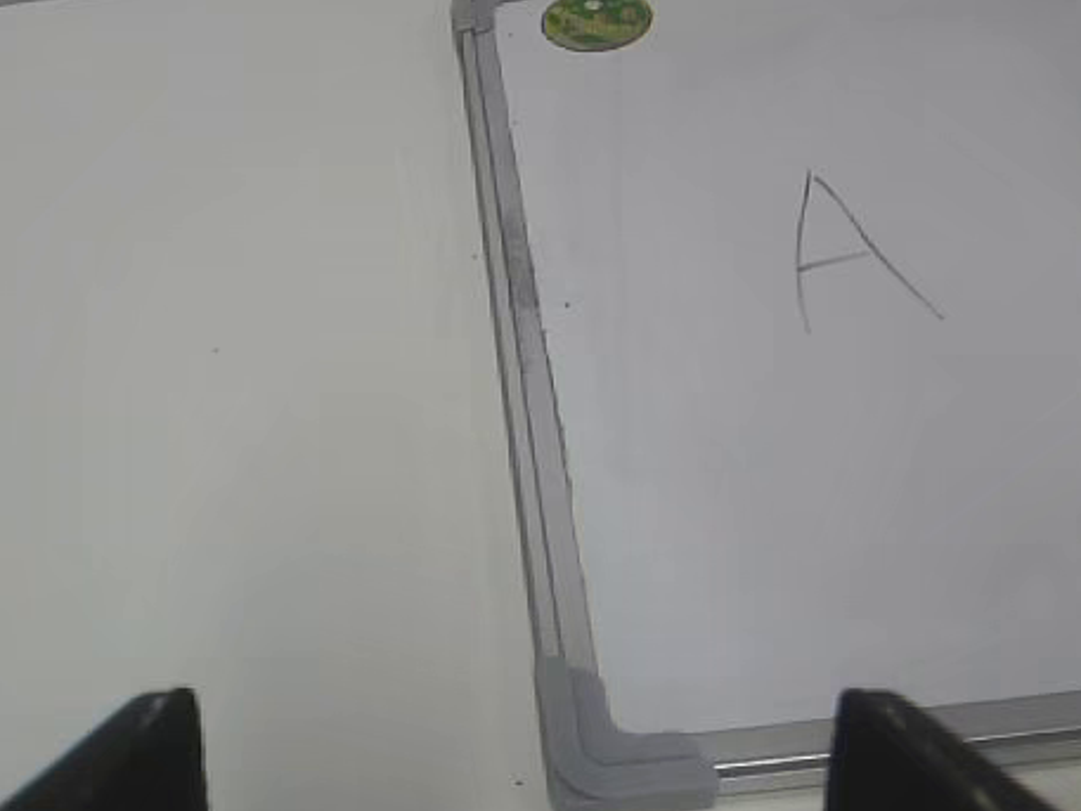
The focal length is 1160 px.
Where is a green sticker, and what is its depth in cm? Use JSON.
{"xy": [594, 20], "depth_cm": 57.6}
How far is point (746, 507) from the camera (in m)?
0.393
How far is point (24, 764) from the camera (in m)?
0.370
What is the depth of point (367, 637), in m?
0.385
